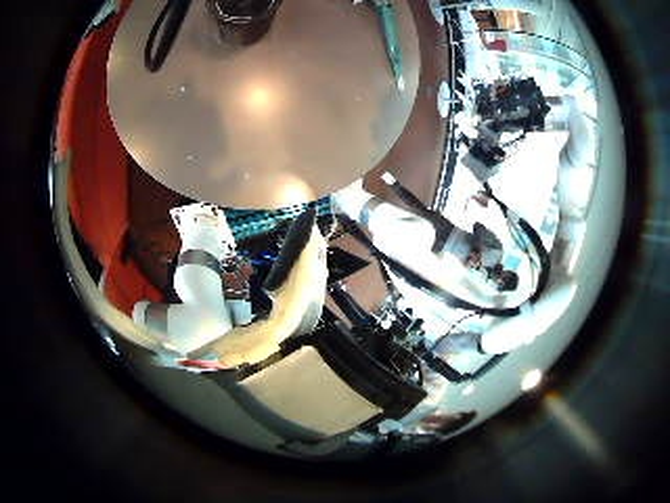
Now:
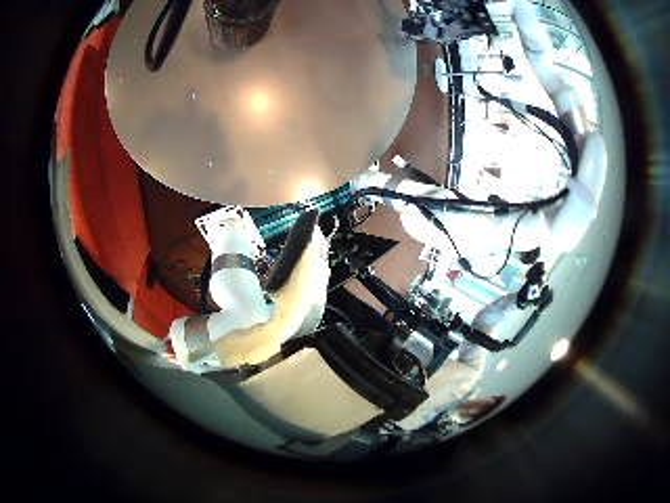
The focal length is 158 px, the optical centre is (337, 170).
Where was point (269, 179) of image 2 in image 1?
[246, 181]
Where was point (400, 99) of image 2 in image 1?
[396, 118]
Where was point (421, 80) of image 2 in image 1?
[421, 101]
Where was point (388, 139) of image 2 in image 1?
[379, 155]
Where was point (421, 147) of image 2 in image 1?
[411, 167]
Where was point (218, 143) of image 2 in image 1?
[201, 137]
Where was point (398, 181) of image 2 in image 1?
[378, 202]
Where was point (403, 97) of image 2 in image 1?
[398, 116]
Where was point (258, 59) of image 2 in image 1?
[255, 58]
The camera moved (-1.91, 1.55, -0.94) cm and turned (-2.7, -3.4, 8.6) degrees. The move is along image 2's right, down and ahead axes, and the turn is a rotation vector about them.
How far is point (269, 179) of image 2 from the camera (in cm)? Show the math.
Same point in image 1: (246, 181)
Lens distortion: too large to triangulate
Depth by eye ≈ 30.7 cm
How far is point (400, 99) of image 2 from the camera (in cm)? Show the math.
Same point in image 1: (396, 118)
Lens distortion: too large to triangulate
Depth by eye ≈ 48.2 cm
